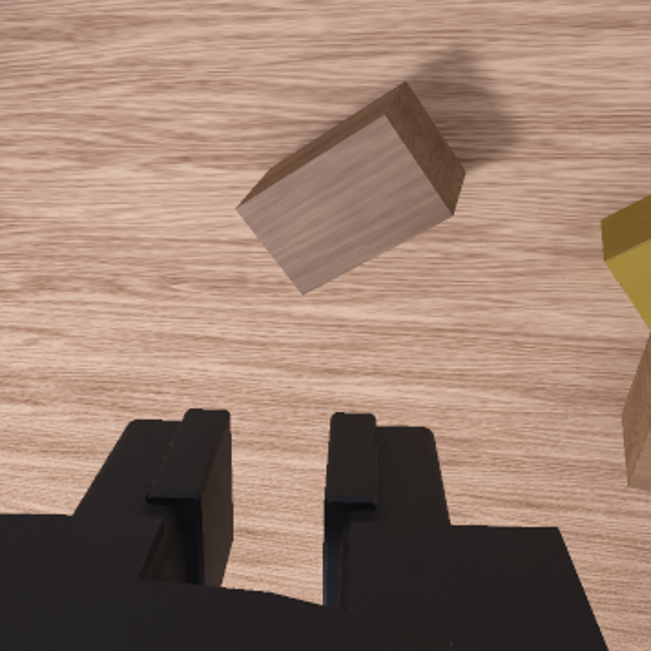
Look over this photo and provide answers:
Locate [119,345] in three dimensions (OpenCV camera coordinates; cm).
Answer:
(-12.3, 1.2, 46.2)

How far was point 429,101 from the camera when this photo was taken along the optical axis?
329 millimetres

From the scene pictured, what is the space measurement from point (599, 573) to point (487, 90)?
0.301 m

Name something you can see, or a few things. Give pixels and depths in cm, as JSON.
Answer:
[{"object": "block", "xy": [356, 190], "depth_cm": 31.1}]

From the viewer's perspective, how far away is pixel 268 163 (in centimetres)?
36.7

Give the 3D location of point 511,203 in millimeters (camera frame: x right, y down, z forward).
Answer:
(86, -56, 345)

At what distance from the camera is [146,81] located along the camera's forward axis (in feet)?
1.182

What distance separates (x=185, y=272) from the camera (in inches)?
16.45

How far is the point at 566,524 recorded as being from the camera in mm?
445

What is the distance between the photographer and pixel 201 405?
1.546 feet

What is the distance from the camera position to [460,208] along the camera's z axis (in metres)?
0.353

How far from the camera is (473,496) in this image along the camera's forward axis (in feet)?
1.486
